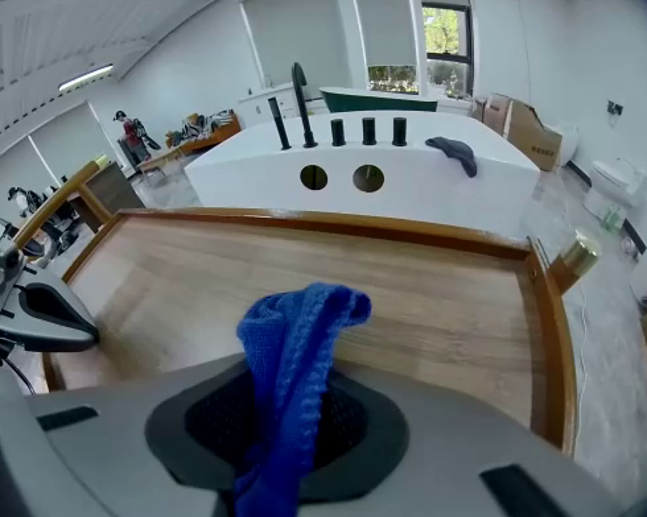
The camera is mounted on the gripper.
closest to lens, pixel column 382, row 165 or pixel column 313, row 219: pixel column 313, row 219
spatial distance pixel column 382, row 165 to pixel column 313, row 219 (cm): 57.6
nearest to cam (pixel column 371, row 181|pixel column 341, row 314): pixel column 341, row 314
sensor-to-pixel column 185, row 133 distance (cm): 312.2
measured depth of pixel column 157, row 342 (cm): 12.3
